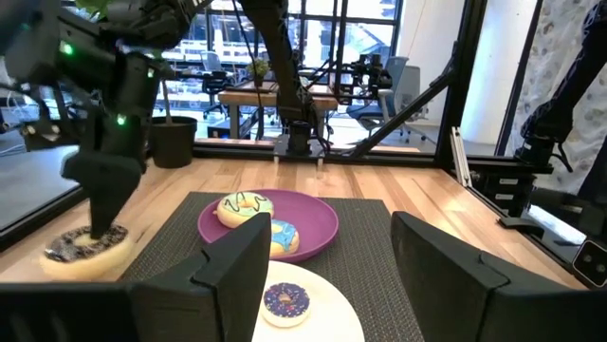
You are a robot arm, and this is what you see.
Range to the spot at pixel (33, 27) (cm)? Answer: 26.5
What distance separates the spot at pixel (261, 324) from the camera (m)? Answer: 0.291
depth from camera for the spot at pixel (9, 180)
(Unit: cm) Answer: 229.6
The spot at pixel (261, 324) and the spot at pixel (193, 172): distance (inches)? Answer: 17.6
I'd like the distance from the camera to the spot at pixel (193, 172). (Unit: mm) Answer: 663
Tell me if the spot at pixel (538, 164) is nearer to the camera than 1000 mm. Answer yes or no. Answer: yes
